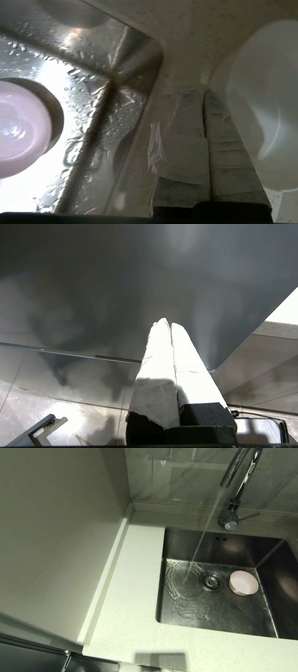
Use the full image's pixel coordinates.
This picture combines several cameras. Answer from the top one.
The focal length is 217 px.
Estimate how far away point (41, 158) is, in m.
0.32
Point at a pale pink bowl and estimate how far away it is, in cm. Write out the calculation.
Position in the image: (4, 130)
Opposite edges: (8, 82), (8, 177)
Size in pixels = 177 - 82 = 95 px
Real size ≈ 13.2 cm
Distance from the camera = focal length * real size / size in pixels = 217 * 13.2 / 95 = 30.2 cm
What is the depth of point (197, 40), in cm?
18.5
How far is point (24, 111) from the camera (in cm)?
30.5
